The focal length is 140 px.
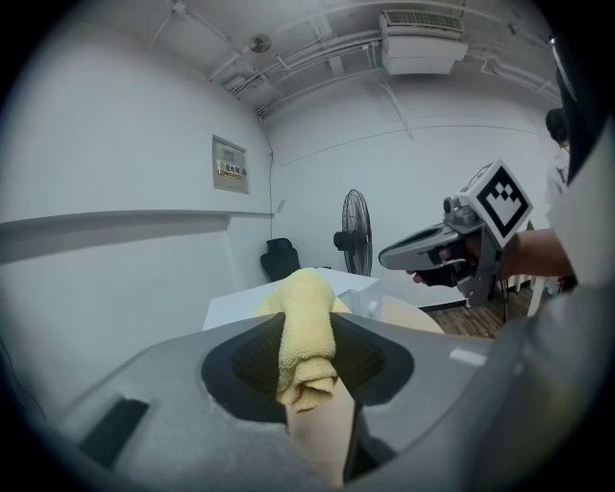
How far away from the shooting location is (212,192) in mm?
1047

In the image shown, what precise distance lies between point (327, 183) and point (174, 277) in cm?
174.4

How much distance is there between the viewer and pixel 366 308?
1.148 ft

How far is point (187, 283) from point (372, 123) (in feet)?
7.958

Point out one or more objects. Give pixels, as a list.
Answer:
- cloth (306, 331)

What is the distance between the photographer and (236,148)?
133.6cm

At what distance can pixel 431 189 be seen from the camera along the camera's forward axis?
4.022ft

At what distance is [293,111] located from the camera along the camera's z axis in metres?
1.608

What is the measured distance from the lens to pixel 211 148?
3.329ft

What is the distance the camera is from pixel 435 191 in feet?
3.977

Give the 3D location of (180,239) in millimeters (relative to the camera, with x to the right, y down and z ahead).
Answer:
(-958, -30, 888)

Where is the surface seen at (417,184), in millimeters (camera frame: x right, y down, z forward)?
(1186, -645, 1277)

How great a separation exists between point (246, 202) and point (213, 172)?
17.19 inches

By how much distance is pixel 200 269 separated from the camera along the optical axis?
1.021 meters

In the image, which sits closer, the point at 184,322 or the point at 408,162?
the point at 184,322

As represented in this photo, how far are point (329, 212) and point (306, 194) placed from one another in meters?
0.377

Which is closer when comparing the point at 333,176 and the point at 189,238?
the point at 189,238

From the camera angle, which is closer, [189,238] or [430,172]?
[189,238]
